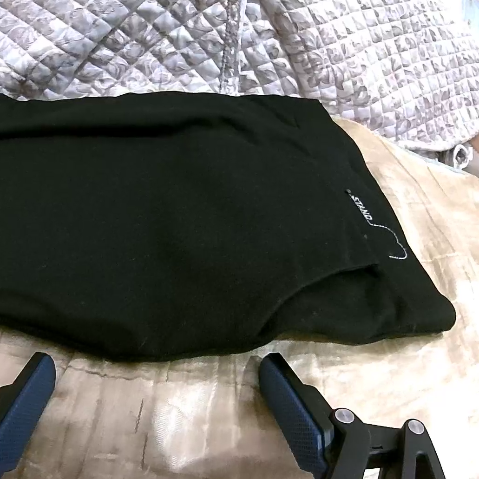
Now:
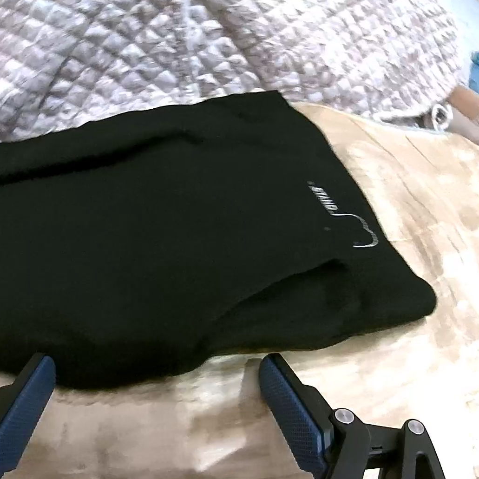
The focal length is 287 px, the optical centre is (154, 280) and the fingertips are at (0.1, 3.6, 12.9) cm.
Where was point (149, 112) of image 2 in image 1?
[190, 95]
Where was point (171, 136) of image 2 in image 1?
[209, 122]
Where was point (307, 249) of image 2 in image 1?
[350, 252]
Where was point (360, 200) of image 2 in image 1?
[391, 216]
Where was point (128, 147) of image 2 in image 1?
[165, 124]
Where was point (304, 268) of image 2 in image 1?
[348, 268]
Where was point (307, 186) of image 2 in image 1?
[346, 194]
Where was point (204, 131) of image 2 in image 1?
[243, 124]
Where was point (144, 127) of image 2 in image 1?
[183, 108]
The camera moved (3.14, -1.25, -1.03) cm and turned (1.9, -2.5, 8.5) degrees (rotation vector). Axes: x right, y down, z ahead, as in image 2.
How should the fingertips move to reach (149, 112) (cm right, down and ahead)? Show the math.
Match in image 1: (190, 95)
Lens distortion: too large to triangulate
Depth by eye ≈ 27.5 cm
Right of the camera ≈ -0.5 cm
Down from the camera ≈ -18.4 cm
Offset = (right, down, depth) − fingertips = (-0.5, -18.4, 27.5) − (0.1, 3.6, 12.9) = (-0.6, -22.0, 14.6) cm
Between the fingers? no
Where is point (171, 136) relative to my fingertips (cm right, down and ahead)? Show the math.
Match in image 1: (209, 122)
Lens distortion: too large to triangulate
Depth by eye ≈ 22.9 cm
Right of the camera ≈ 1.4 cm
Down from the camera ≈ -12.6 cm
Offset = (right, down, depth) − fingertips = (1.4, -12.6, 22.9) − (0.1, 3.6, 12.9) = (1.3, -16.2, 10.0) cm
Between the fingers? no
